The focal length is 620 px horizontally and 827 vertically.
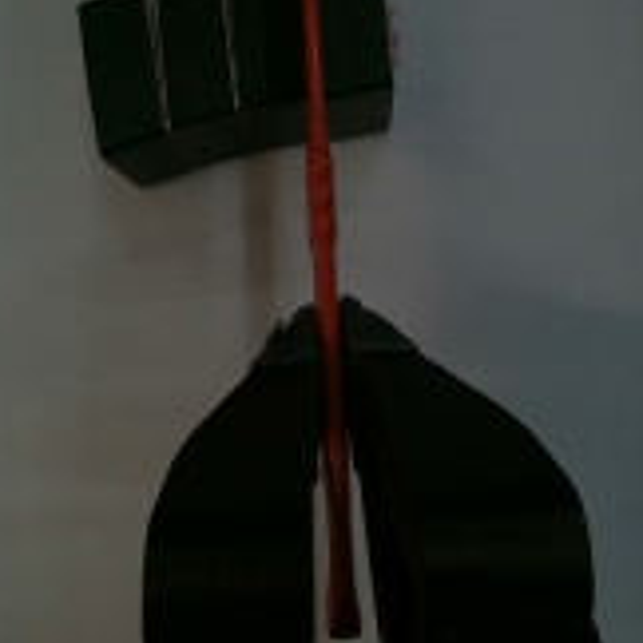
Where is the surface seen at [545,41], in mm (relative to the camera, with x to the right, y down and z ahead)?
(70, -65, 191)

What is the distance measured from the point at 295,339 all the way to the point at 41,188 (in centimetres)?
12.4

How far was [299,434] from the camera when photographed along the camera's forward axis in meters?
0.09

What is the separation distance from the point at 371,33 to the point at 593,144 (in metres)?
0.08

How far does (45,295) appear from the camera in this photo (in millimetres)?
196

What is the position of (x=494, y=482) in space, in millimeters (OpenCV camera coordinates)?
(21, 15, 78)

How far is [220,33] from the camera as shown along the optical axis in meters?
0.16

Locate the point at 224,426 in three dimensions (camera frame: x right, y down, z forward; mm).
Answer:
(-14, 12, 92)

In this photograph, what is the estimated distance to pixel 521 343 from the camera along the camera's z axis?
18.8cm

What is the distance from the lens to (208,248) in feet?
0.64

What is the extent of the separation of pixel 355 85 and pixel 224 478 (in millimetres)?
101

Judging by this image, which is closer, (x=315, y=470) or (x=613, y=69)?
(x=315, y=470)

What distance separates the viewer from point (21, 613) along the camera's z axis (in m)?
0.19

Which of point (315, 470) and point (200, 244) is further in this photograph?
point (200, 244)

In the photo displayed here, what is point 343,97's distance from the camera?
16.0cm

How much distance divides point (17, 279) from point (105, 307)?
3.1 cm

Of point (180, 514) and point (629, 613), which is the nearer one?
point (180, 514)

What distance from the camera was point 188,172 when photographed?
0.642 feet

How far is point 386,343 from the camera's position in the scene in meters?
0.11

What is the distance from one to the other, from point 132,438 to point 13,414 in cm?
4.0

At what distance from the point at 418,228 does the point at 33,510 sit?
13.7 centimetres
